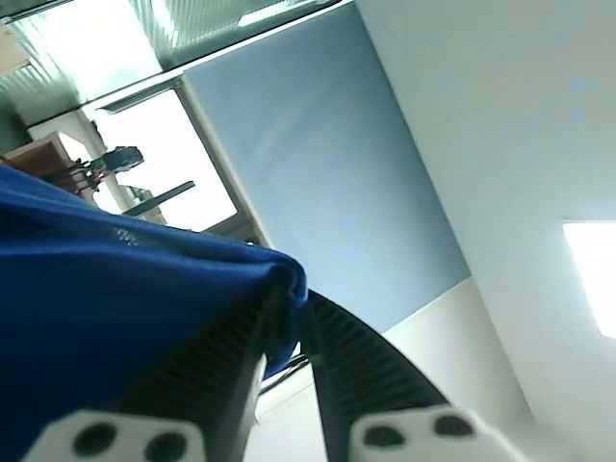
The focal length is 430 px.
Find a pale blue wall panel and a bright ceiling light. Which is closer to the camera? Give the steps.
Pale blue wall panel: pixel (326, 164), depth ≈ 255.9 cm
Bright ceiling light: pixel (591, 275), depth ≈ 173.4 cm
Comparison: 173.4 < 255.9
Closer: bright ceiling light
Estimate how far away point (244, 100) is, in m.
2.48
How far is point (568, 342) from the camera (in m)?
2.13
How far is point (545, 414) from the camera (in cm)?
263.8
